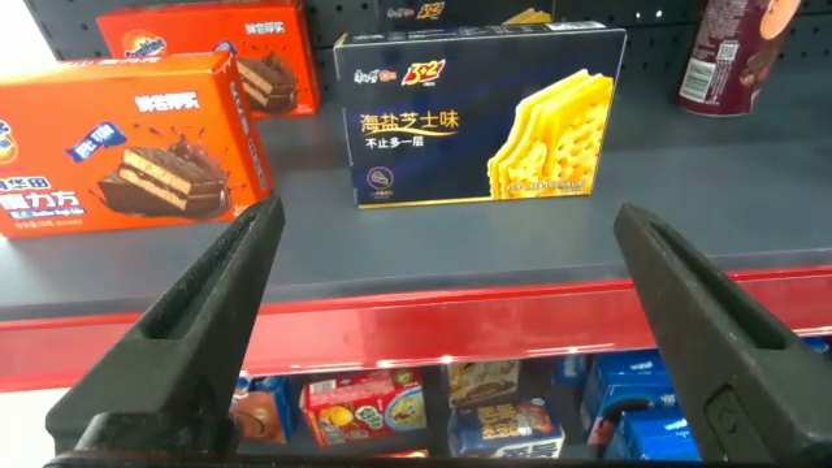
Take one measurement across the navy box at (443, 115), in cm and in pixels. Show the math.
Real span ≈ 15.8 cm
Endpoints: (345, 121), (609, 106)
Apparent span = sqrt((609 - 345)^2 + (121 - 106)^2) = 264 px
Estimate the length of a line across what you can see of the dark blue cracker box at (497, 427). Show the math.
Real span ≈ 11.4 cm
Endpoints: (449, 427), (560, 427)
Apparent span = 560 - 449 = 111 px
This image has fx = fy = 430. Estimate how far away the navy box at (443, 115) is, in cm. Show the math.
Distance from the camera = focal length * real span / apparent span = 430 * 15.8 / 264 = 25.7 cm
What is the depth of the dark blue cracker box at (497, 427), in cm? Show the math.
Distance from the camera = focal length * real span / apparent span = 430 * 11.4 / 111 = 44.2 cm
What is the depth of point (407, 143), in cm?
25.9
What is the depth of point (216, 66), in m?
0.23
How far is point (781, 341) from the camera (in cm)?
7.8
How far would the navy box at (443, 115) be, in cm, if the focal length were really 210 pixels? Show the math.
Distance from the camera = focal length * real span / apparent span = 210 * 15.8 / 264 = 12.6 cm
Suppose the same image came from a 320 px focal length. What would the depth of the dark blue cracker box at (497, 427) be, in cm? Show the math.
Distance from the camera = focal length * real span / apparent span = 320 * 11.4 / 111 = 32.9 cm
